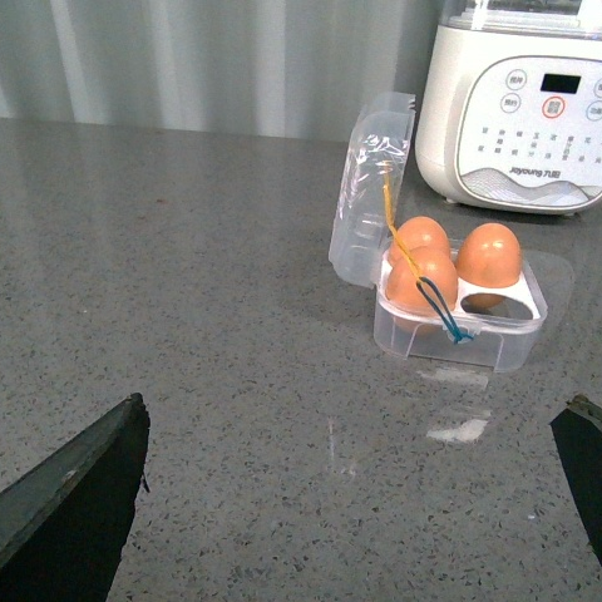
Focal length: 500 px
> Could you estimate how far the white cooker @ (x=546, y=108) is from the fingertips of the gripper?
44.2 cm.
